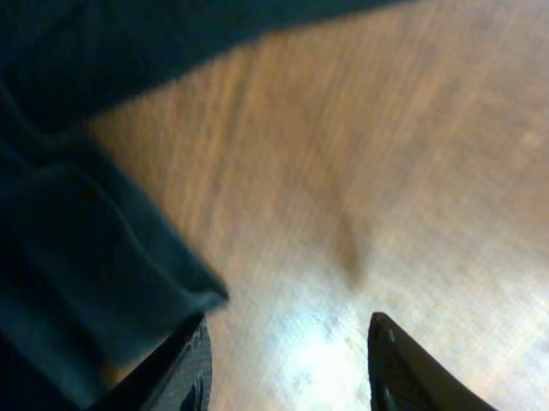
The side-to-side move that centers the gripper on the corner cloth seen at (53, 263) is 53 millimeters left.
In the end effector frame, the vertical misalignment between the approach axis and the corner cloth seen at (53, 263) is 21 millimeters up.
